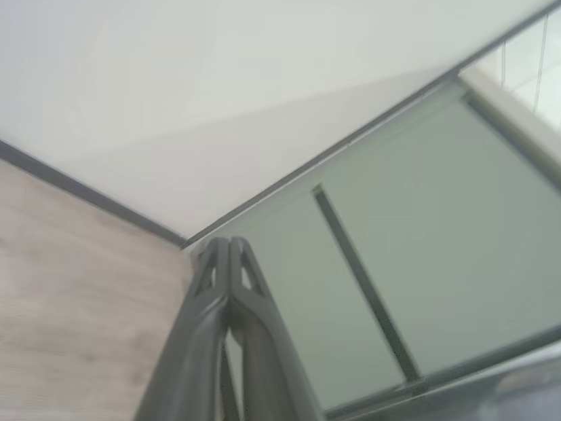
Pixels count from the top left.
(1) For this image, determine the depth of the point at (507, 178). A rough figure will do. Write numbers in words.
Solution: Sixty-nine centimetres
(2) For this image, determine the depth of the point at (446, 328). A rough figure will do. Write numbers in words.
Solution: Sixty-six centimetres
(3) For this image, determine the depth of the point at (2, 305). A rough figure will do. Write numbers in words.
Solution: Forty-nine centimetres
(4) For this image, determine the depth of the point at (368, 157). A rough figure will do. Write numbers in words.
Solution: Eighty-nine centimetres
(5) For this image, determine the depth of the point at (385, 141). A rough figure will do. Write numbers in words.
Solution: Eighty-eight centimetres
(6) For this image, determine the depth of the point at (494, 22). A rough figure will do. Write numbers in words.
Solution: Seventy-eight centimetres
